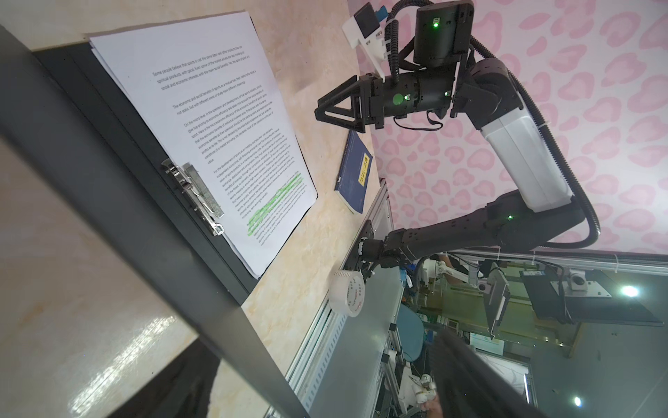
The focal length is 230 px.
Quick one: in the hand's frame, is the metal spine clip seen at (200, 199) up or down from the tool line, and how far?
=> Down by 3.0 centimeters.
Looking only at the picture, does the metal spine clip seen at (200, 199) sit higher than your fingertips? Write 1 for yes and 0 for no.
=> 1.
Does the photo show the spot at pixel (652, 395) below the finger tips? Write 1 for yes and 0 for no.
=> 1.
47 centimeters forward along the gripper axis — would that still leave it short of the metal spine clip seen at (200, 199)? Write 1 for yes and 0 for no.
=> 0
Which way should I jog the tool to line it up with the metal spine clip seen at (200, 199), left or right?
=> Left.
